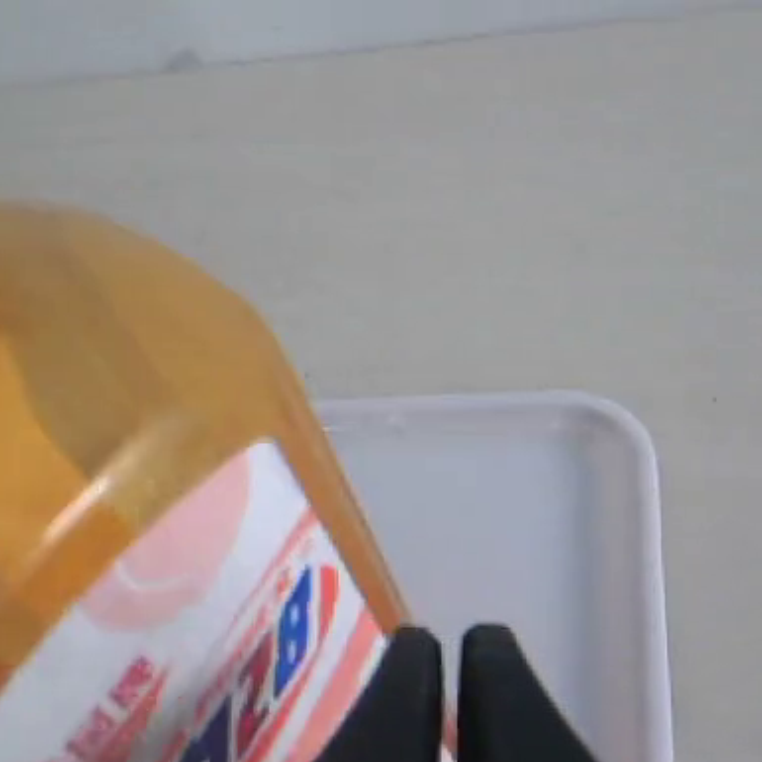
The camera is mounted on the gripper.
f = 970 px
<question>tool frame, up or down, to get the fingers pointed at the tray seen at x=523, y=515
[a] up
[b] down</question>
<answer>b</answer>
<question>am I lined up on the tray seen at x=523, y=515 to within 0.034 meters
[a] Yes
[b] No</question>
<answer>b</answer>
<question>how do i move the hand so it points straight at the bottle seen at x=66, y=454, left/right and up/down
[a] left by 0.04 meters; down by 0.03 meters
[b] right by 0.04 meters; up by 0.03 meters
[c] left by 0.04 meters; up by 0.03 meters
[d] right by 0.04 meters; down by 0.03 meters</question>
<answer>c</answer>
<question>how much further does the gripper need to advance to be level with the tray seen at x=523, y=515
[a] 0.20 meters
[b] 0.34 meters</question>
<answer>a</answer>
